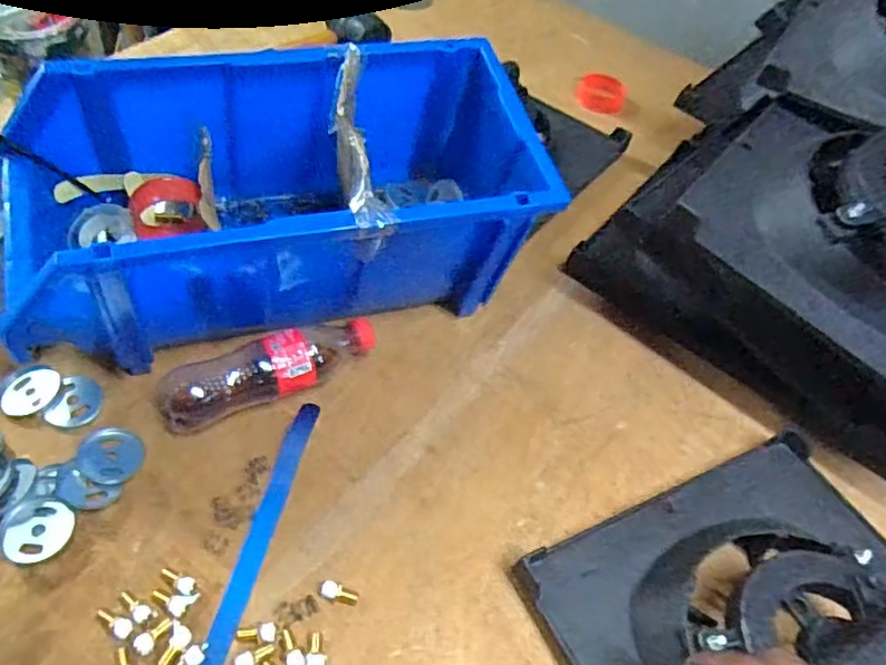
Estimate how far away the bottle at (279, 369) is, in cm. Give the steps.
Opposite edges: (158, 410), (374, 330)
Actual size ≈ 20.2 cm
Size in the image = √((374 − 158)² + (410 − 330)²) = 230 px
Focal length ≈ 640 px
Distance = focal length × actual size / size in the image = 640 × 20.2 / 230 = 56.2 cm
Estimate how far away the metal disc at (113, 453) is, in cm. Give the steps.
Opposite edges: (74, 456), (145, 456)
Actual size ≈ 5.8 cm
Size in the image = 145 − 74 = 71 px
Distance = focal length × actual size / size in the image = 640 × 5.8 / 71 = 52.3 cm
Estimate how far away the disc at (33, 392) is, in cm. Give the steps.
Opposite edges: (1, 412), (58, 372)
Actual size ≈ 6.0 cm
Size in the image = √((58 − 1)² + (412 − 372)²) = 70 px
Distance = focal length × actual size / size in the image = 640 × 6.0 / 70 = 54.9 cm
